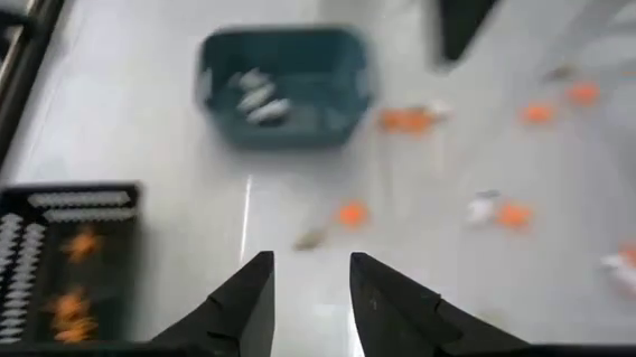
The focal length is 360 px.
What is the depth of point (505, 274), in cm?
30.7
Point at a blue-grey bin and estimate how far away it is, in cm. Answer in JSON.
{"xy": [283, 85], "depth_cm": 37.7}
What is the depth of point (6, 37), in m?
0.395
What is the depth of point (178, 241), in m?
0.317
